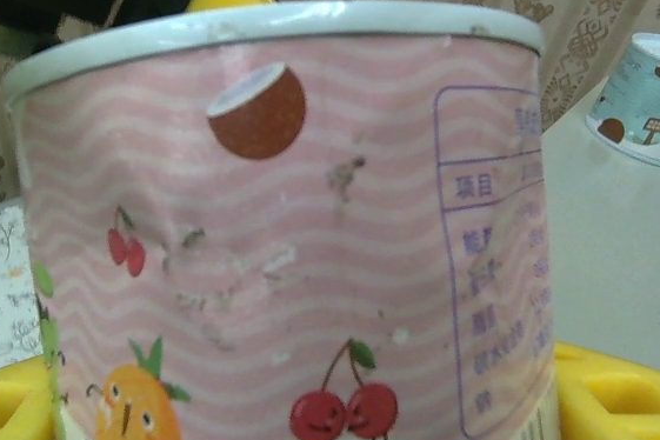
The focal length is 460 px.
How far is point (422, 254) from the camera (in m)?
0.05
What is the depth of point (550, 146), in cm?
29.4
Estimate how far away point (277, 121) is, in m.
0.05
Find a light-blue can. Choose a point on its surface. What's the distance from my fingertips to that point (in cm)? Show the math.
Where the fingertips would meet: pixel (311, 359), depth ~ 9.3 cm
Light-blue can: pixel (644, 97), depth ~ 28.7 cm
Forward = object depth - fingertip depth = 28.7 - 9.3 = 19.4 cm
Right of the fingertips ~ 21.2 cm
Down from the fingertips ~ -9.1 cm
Total distance = sqrt(forward**2 + right**2 + down**2) = sqrt(19.4**2 + 21.2**2 + (-9.1)**2) = 30.1 cm
